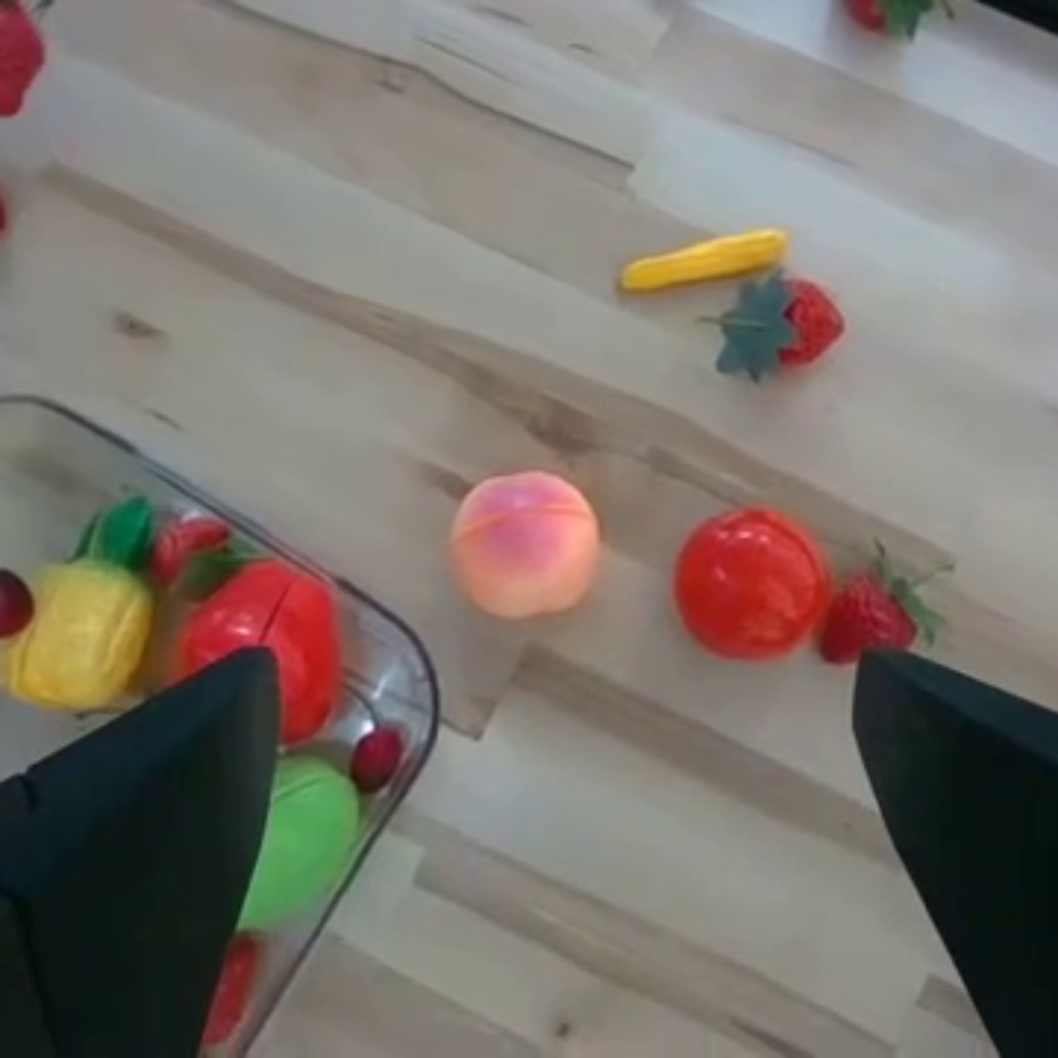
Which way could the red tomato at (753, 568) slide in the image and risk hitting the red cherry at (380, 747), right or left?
left
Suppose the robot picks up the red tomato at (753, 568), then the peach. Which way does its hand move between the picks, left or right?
left
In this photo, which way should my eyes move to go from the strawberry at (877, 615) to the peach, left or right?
left
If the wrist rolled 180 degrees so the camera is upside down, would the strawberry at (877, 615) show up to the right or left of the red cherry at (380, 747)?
left
